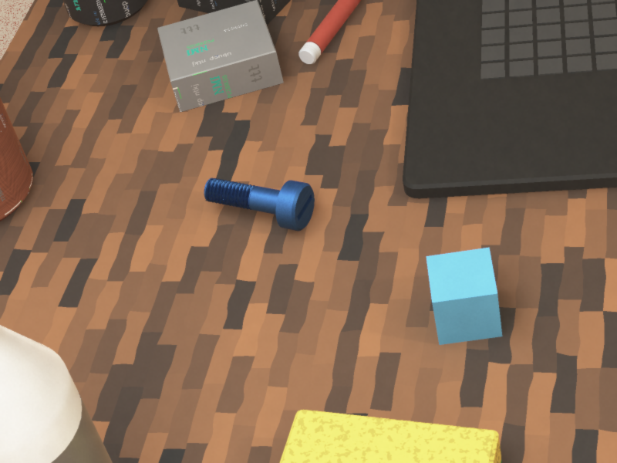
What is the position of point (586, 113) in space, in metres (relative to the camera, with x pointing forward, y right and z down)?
(0.825, 0.177, -0.075)

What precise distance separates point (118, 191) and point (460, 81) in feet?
0.794

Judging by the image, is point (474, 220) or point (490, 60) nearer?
point (474, 220)

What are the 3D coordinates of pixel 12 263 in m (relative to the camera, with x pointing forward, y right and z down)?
(0.838, -0.191, 0.021)

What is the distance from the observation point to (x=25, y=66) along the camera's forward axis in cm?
99.7

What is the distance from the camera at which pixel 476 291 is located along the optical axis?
0.702 metres

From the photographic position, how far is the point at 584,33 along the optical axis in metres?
0.882

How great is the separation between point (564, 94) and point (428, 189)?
117 mm

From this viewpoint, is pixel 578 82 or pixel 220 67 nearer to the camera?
pixel 578 82

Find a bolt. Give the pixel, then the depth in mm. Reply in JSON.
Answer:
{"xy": [267, 200], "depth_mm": 806}

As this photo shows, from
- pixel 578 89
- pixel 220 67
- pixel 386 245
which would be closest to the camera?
pixel 386 245

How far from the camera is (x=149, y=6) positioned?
40.42 inches

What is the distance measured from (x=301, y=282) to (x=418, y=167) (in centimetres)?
10.9

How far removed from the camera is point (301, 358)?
29.02 inches

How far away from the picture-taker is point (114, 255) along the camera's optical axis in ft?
2.713

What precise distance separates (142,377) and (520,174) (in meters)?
0.260

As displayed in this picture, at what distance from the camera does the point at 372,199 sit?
821 mm

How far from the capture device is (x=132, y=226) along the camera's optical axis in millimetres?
843

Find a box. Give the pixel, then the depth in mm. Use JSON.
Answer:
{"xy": [220, 55], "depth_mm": 911}
